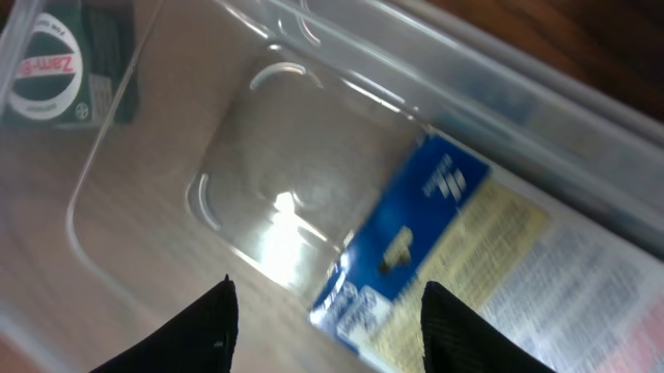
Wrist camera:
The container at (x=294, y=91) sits 115 millimeters from the gripper's fingertips.
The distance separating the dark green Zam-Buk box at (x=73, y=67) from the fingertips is 182 millimeters.
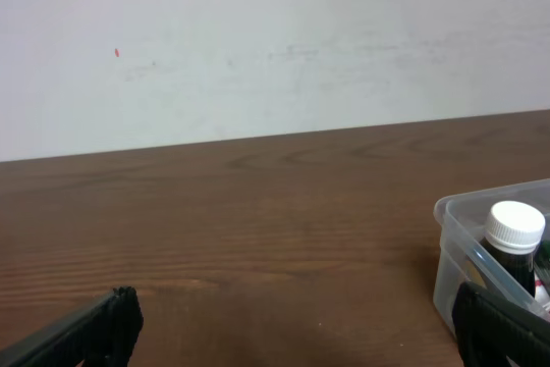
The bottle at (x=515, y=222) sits 175 millimeters from the gripper's fingertips.
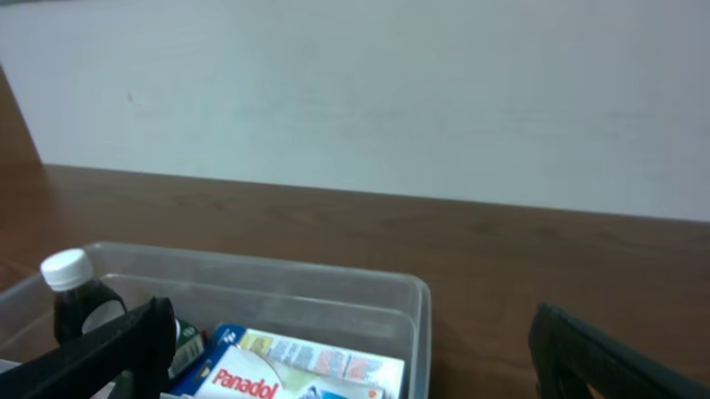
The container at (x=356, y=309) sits 204 millimeters from the gripper's fingertips.
